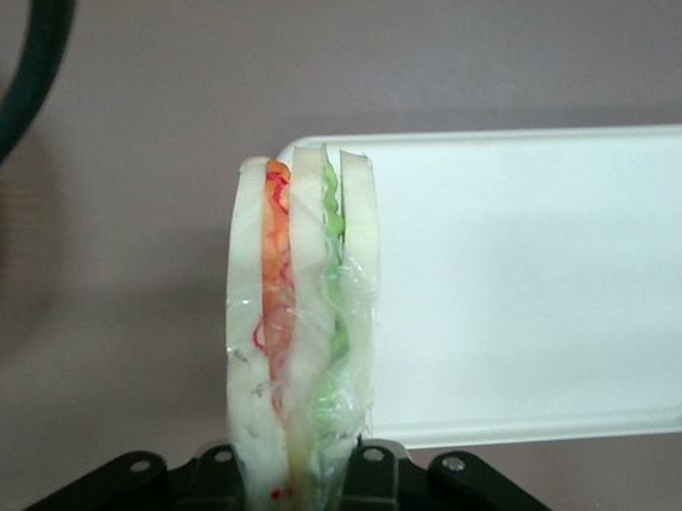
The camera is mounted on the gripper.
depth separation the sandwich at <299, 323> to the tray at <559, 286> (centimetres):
26.9
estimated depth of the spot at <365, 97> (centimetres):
36.9
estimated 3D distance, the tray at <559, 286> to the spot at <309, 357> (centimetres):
33.4
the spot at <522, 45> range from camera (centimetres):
36.6
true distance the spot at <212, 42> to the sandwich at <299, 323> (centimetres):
31.1
